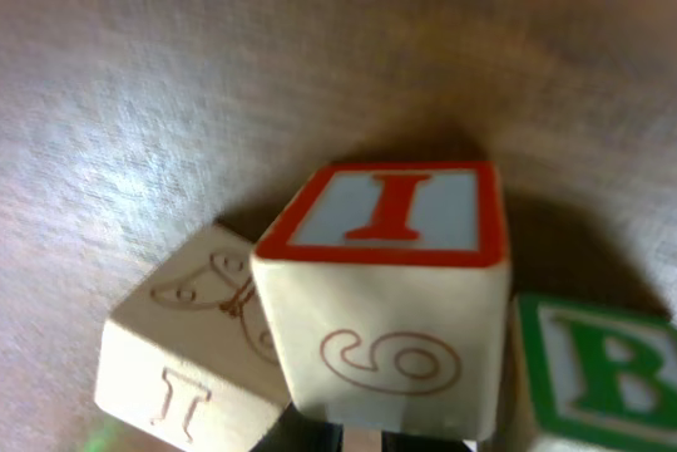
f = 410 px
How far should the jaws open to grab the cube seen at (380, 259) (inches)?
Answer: 1.1 inches.
